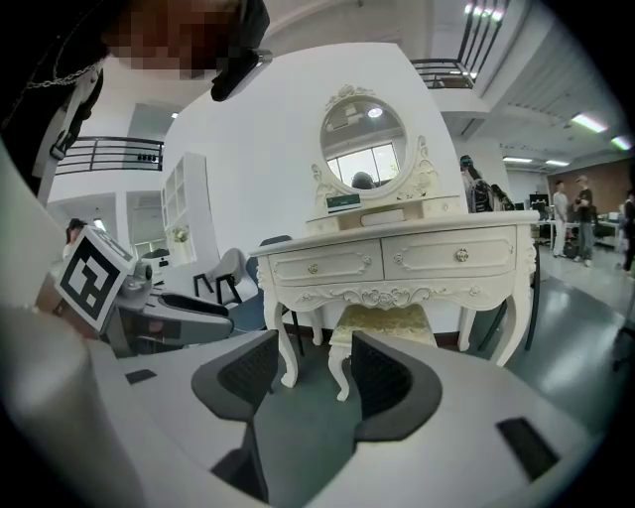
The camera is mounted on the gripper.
**Question:** How far off is the dressing table at <397, 261> from whoever took this picture? Round it. Tell me briefly.
**Answer:** The depth at the dressing table at <397, 261> is 14 inches.

**Question:** Estimate the camera's range to the stool at <382, 320>. Round it. Use a full sentence.
**Answer:** The range from the camera to the stool at <382, 320> is 19 inches.

**Question:** Give me the difference in range between point <213, 195> and point <217, 300>, the first being farther. Round it. Use a full sentence.
**Answer:** Point <213, 195> is more remote from the camera than point <217, 300> by 13 inches.

**Question:** Which of point <447, 189> and point <451, 226> is at the front, depth-wise? Use a full sentence.
**Answer:** Of point <447, 189> and point <451, 226>, the shallower in depth is point <451, 226>.

**Question:** Can you tell me which is farther away, point <272, 327> or point <312, 368>? Use a full sentence.
**Answer:** Out of point <272, 327> and point <312, 368>, the one further from the camera is point <312, 368>.

**Question:** From where this photo was taken, how far away is point <283, 352>? Round it. Tell me briefly.
**Answer:** The distance from the camera to point <283, 352> is 24 inches.

